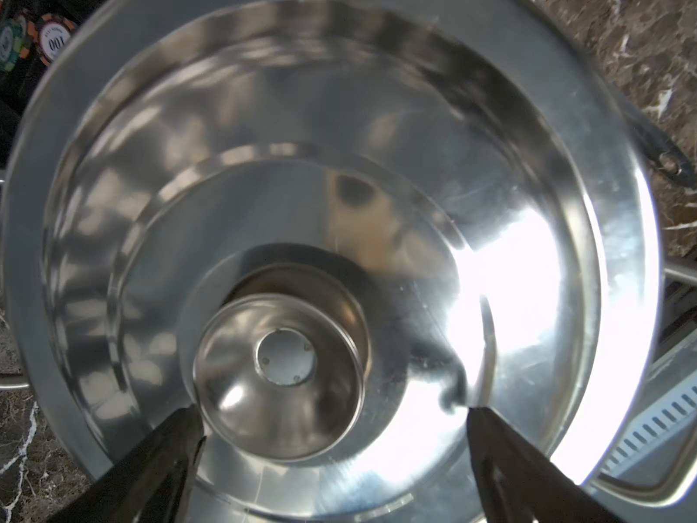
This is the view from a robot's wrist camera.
How far is pixel (570,423) located from the lid located at (373,204)? Measure in inches.
Answer:
4.3
Find the distance between pixel (20,82) and the camera. Measure in inches.
Answer:
9.2
From this vantage point, how far off is pixel (43,106)? Measure in inches.
Answer:
4.1
